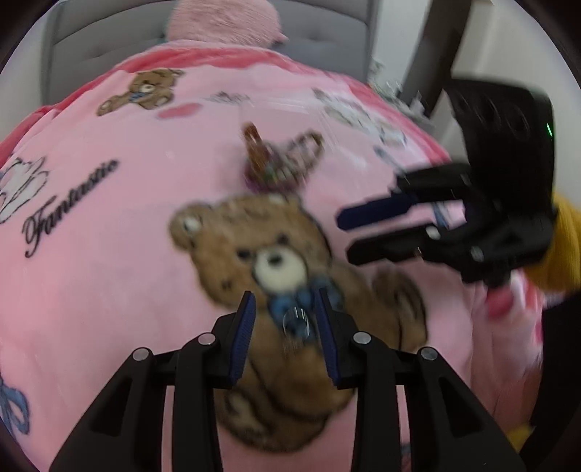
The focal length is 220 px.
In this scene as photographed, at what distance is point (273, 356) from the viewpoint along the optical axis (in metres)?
0.13

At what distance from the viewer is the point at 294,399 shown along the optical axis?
0.12m

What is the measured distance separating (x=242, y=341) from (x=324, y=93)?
619 mm

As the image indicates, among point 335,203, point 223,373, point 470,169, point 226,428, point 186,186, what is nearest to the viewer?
point 223,373

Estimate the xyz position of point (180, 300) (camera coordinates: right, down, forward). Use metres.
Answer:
(-0.076, 0.040, 0.143)

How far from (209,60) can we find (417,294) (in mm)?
681

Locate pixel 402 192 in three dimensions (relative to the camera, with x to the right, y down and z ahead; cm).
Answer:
(7.9, -3.5, 13.6)

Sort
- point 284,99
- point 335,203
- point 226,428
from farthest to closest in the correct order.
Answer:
point 284,99 > point 335,203 > point 226,428

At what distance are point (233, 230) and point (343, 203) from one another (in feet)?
0.40

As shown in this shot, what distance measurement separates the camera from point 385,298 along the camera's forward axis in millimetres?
176

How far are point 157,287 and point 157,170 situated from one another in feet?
0.47

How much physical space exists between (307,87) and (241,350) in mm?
618

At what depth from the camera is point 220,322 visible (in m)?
0.09

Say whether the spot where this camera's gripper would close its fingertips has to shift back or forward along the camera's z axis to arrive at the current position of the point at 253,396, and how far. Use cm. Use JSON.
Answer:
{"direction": "back", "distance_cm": 1.9}

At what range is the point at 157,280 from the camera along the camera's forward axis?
148 mm

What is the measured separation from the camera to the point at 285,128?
308 mm

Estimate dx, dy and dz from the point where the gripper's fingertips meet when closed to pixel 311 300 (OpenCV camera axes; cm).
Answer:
(1.8, 0.7, 3.2)

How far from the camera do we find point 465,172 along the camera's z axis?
4.79 inches

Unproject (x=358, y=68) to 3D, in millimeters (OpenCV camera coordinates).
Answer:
(340, -839, 776)

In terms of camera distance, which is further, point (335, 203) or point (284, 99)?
point (284, 99)

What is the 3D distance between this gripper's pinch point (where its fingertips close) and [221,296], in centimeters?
5.2

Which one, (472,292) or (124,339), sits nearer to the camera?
(124,339)

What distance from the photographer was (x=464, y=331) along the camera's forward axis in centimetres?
16.6

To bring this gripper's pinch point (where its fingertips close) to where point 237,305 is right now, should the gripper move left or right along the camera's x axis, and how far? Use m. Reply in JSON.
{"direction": "left", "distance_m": 0.035}

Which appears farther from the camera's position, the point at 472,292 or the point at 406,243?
the point at 472,292

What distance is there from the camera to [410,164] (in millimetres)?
350

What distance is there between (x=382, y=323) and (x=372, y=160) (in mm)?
240
